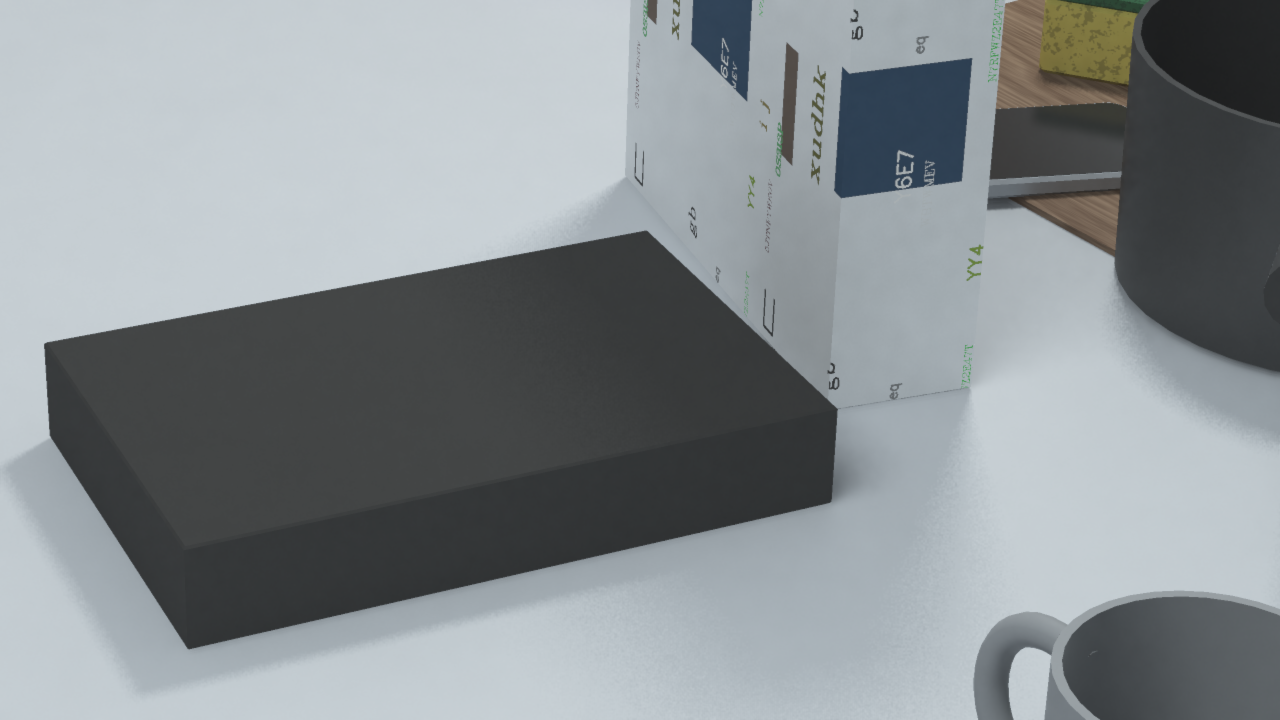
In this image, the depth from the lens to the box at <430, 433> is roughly 42.3 inches.
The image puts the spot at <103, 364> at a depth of 43.6 inches.
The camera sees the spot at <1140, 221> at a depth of 48.4 inches.
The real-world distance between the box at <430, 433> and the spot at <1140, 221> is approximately 12.1 inches.
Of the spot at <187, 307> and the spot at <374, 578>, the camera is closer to the spot at <374, 578>.
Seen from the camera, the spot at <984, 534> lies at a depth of 43.3 inches.
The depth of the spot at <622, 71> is 56.3 inches.
